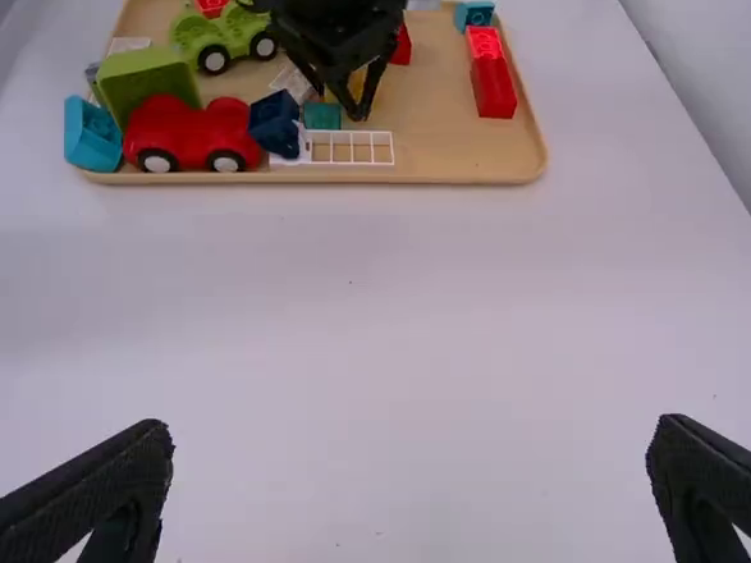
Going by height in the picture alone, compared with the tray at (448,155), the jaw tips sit lower.
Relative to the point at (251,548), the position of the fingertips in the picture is higher.
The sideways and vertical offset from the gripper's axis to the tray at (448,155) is 2.9cm right and 3.2cm down.
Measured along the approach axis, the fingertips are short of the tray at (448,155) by 35.3cm.
